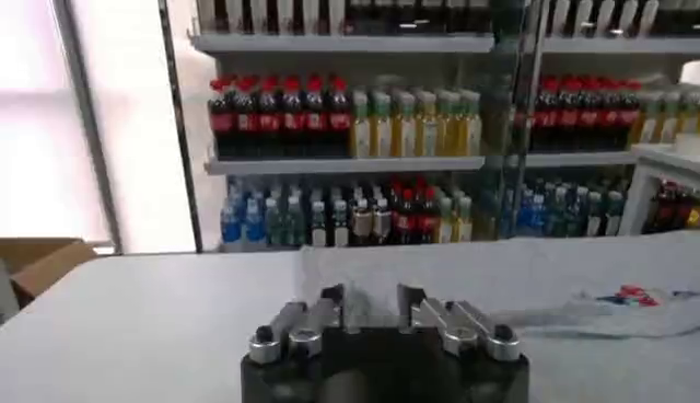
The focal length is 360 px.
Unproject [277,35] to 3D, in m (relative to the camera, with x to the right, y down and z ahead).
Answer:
(-0.210, -0.484, 1.022)

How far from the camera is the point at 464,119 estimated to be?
1149 millimetres

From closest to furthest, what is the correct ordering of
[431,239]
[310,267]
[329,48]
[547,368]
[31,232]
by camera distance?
1. [547,368]
2. [310,267]
3. [329,48]
4. [431,239]
5. [31,232]

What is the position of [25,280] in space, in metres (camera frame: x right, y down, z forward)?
(-1.258, 0.289, 1.385)

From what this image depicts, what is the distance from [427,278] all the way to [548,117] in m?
1.05

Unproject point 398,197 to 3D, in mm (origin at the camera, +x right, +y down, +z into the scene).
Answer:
(160, -28, 1222)

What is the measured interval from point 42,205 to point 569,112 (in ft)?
7.53

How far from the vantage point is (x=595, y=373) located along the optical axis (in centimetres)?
24.8

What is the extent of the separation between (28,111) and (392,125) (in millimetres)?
1622

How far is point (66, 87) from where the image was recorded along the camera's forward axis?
1563 millimetres

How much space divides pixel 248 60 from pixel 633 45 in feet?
4.18

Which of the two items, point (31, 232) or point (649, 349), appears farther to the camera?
point (31, 232)

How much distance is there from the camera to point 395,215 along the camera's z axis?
122.5cm

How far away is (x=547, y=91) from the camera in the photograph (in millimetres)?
1174

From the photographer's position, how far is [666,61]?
4.907 ft

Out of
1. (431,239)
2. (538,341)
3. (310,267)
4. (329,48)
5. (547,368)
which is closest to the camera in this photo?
(547,368)

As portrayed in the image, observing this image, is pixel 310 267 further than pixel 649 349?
Yes

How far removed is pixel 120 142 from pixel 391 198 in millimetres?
1294

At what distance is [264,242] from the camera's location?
47.36 inches

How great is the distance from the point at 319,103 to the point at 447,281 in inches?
33.61

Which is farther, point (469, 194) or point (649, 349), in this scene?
point (469, 194)

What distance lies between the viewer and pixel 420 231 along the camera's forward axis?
1.25 meters

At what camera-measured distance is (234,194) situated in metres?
1.30
